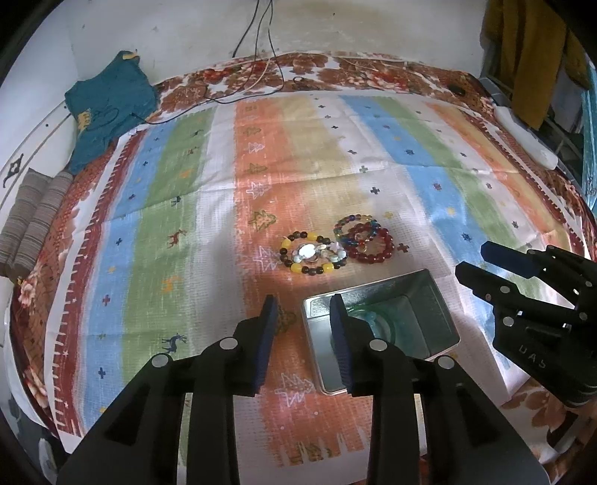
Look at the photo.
> Depth reading at point column 259, row 405? (in centimetres) Roughly is fine.
19
> Camera distance of point column 126, row 247? (in centimetres) Roughly is fine.
30
> Checking: how far is point column 276, row 232 from my camera right now? (in centimetres) Roughly is fine.
32
> From the viewpoint of this shot, is point column 169, row 230 under 80 cm away? Reply YES or NO.
YES
> Given point column 406, row 332 and point column 258, row 102, return the one farther from the camera.
point column 258, row 102
